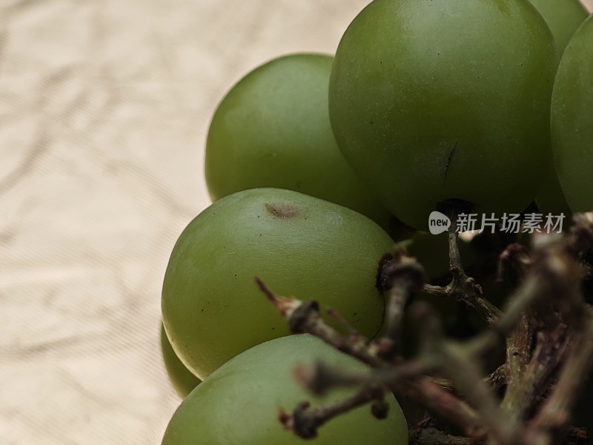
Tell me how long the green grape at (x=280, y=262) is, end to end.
About 2.3 cm
